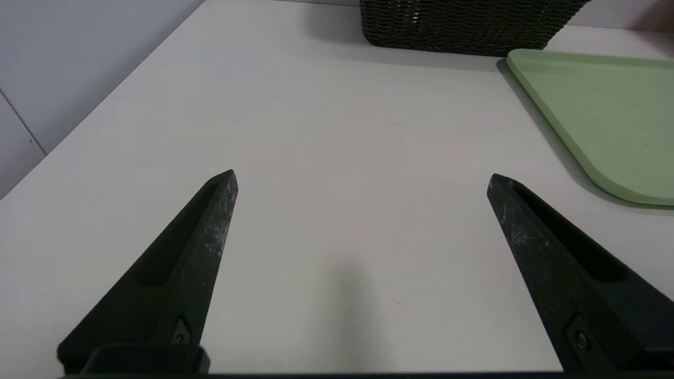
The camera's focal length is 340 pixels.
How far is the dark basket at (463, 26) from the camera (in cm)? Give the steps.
Real size ≈ 24.0 cm
Edges: (362, 28), (562, 28)
Apparent size = 562 - 362 = 200 px
Distance = focal length · real size / apparent size = 340 · 24.0 / 200 = 40.8 cm
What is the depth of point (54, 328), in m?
0.169
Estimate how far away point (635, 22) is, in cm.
55.4
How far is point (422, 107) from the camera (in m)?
0.340
